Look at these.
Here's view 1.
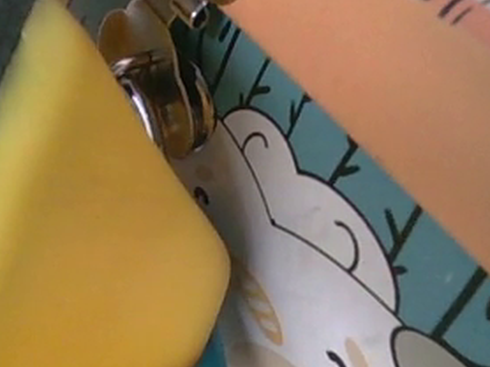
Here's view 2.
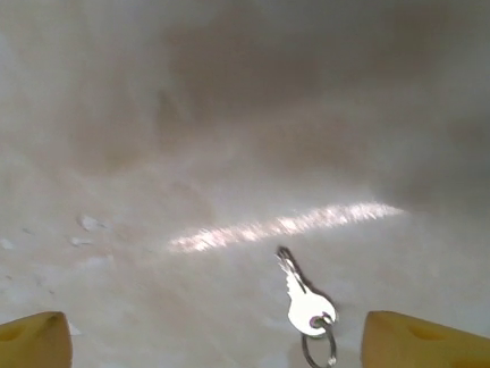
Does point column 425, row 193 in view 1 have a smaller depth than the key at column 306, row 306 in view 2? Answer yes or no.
Yes.
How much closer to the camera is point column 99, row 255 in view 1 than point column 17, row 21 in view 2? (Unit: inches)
3.1
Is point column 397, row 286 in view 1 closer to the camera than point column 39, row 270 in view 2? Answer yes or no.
Yes.
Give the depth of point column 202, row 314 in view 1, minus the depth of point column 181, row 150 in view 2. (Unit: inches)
-2.5
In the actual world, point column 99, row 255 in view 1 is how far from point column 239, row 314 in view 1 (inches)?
1.4
